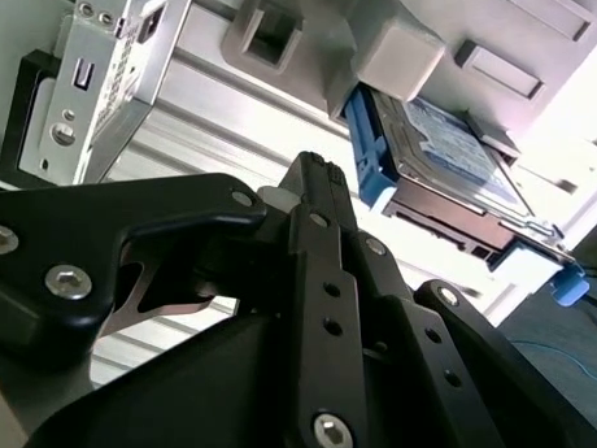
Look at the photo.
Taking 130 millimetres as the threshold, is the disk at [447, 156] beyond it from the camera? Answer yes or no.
yes
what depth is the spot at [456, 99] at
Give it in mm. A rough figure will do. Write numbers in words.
three hundred fifty-five millimetres
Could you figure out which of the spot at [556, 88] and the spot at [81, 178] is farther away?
the spot at [556, 88]
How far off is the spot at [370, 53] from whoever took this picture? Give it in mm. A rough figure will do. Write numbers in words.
two hundred four millimetres
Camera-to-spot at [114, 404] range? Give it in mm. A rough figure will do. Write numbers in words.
sixty-three millimetres
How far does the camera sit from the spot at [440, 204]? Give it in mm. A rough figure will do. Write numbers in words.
two hundred twenty-nine millimetres
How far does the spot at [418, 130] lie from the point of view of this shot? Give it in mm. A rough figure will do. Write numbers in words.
two hundred eighty-three millimetres
